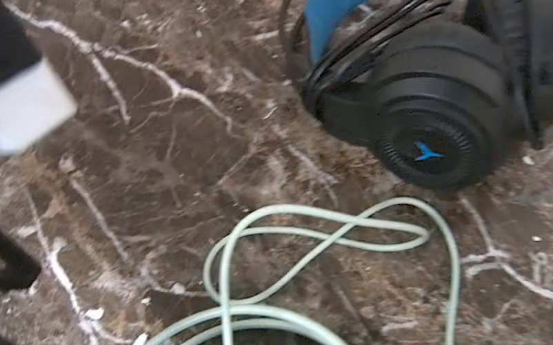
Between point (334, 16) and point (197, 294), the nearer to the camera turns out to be point (197, 294).
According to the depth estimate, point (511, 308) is 28.6 cm from the camera.
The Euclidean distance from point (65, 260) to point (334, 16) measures 27.6 cm.
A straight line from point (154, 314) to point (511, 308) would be 23.7 cm long.
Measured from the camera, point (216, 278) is 32.0 cm away.
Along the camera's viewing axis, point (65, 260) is 34.1 cm out.
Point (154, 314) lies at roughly 31.5 cm from the camera.
